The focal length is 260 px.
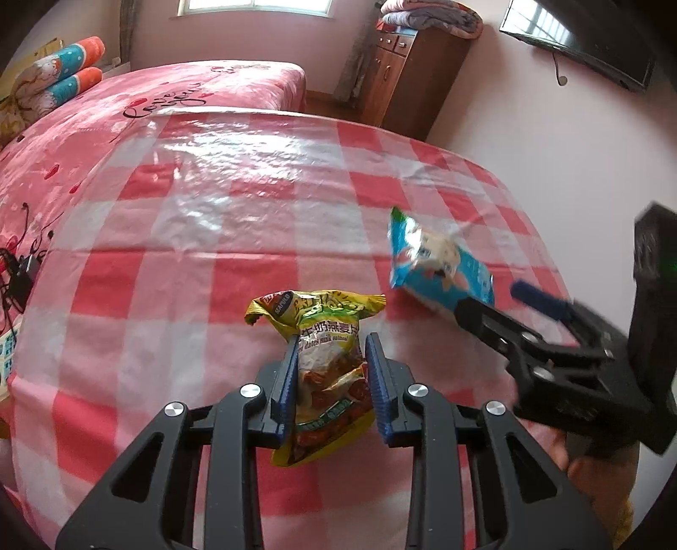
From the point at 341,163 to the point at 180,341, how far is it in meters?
0.226

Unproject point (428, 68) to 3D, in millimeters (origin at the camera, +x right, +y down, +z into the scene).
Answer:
(501, -1110, 985)

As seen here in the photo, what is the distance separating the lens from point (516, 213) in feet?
1.074

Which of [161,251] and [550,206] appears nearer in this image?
[161,251]

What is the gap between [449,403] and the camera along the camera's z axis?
67mm

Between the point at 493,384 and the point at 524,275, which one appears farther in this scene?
the point at 524,275

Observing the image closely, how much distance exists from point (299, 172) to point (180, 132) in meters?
0.168

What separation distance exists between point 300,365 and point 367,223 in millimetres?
147

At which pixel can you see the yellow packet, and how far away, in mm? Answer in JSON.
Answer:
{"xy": [326, 364], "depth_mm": 98}

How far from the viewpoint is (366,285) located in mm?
180

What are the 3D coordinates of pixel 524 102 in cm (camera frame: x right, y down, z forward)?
(71.7, -66.1, 61.4)

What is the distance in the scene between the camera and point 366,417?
0.320 ft

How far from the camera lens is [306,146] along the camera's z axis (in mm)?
264

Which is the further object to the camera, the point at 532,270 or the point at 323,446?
the point at 532,270

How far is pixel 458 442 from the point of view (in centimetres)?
6.1

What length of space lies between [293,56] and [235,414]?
8.406 feet

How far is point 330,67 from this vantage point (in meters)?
1.776

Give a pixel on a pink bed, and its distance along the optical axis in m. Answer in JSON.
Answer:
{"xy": [178, 93], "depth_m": 0.561}

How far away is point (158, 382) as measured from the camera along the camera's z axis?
0.359 feet
